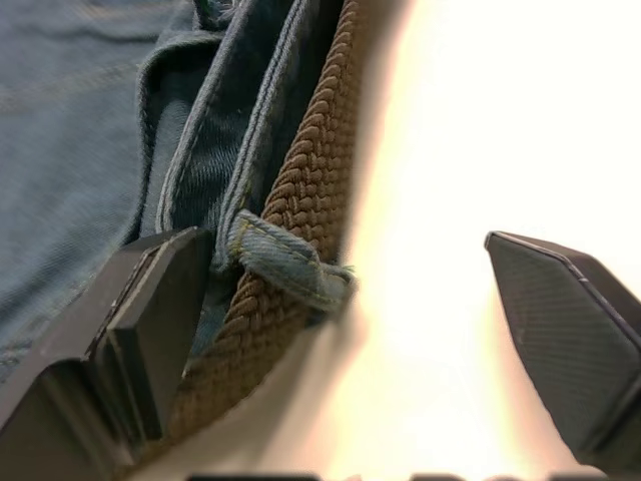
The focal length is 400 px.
The z-distance from the camera to the belt located at (301, 214) is 0.103 metres.
As far as I can tell, point (549, 357) is 0.076 metres from the camera.
The camera sees point (326, 248) at a depth of 0.113 metres.
